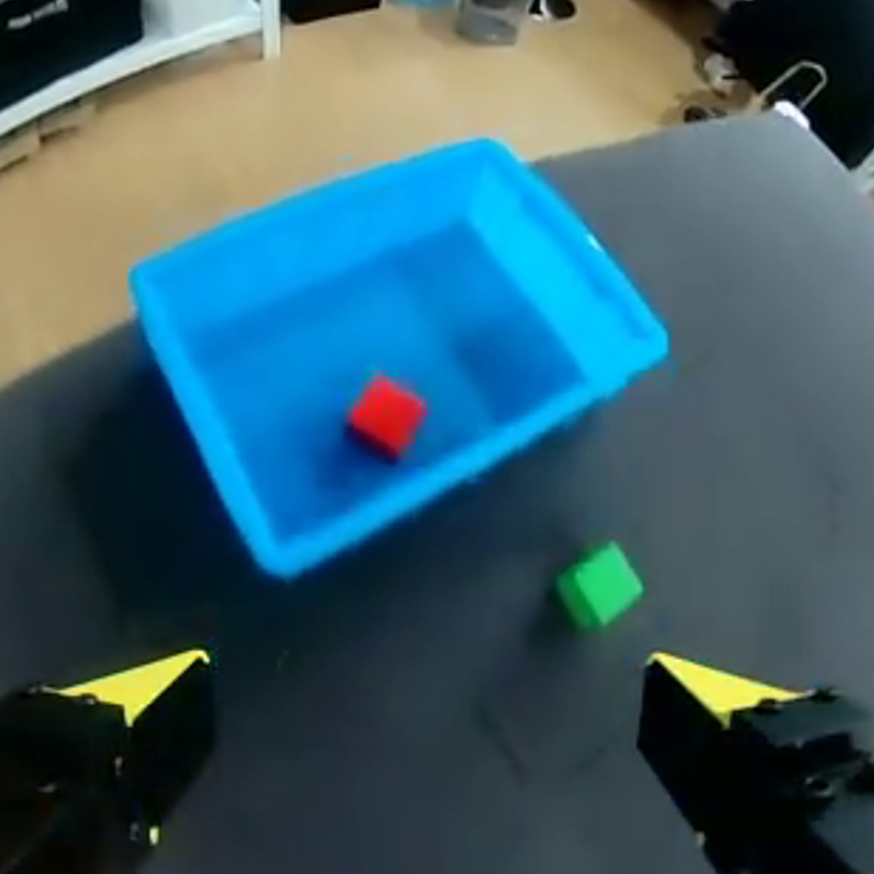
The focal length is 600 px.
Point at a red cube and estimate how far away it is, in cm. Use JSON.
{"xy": [386, 420], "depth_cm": 29.0}
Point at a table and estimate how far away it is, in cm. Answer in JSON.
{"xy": [428, 677], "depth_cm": 28.3}
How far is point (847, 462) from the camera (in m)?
0.367
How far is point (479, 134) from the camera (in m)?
1.394
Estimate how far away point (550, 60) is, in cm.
158.9
